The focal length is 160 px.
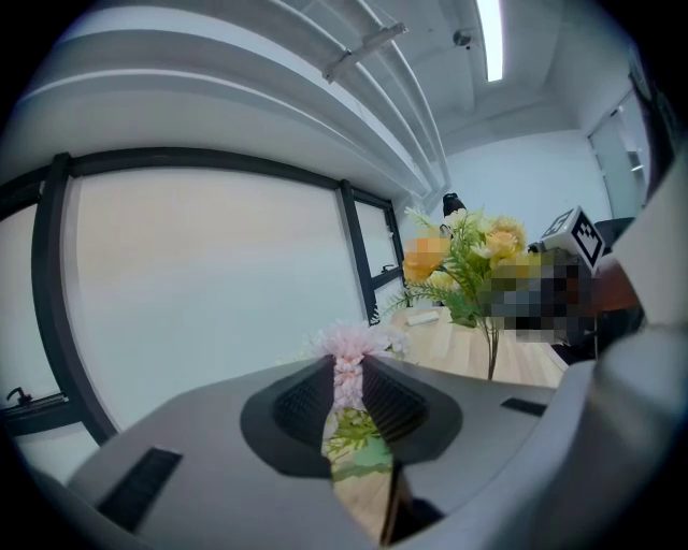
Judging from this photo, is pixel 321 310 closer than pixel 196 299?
No

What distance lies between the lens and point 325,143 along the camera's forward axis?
29.04 inches

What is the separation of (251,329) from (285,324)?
183 mm

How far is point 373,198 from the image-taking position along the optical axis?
1579 millimetres

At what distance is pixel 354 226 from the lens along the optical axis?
1251mm

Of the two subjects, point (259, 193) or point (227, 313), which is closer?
point (227, 313)

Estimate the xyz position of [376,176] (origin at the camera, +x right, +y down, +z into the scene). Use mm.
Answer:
(270, -843, 1242)

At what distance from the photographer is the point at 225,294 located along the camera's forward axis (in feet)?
1.994

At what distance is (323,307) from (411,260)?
93.6cm

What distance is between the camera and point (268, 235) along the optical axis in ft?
2.605

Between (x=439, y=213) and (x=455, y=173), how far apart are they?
75.2cm

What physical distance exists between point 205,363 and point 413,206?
7.288 feet

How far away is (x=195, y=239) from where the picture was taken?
1.728 feet

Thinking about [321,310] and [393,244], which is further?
[393,244]

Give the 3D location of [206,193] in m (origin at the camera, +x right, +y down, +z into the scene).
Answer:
(-0.630, -0.374, 0.560)

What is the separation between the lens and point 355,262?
1303 millimetres

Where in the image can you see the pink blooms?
[349, 352]

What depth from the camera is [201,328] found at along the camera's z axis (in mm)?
513
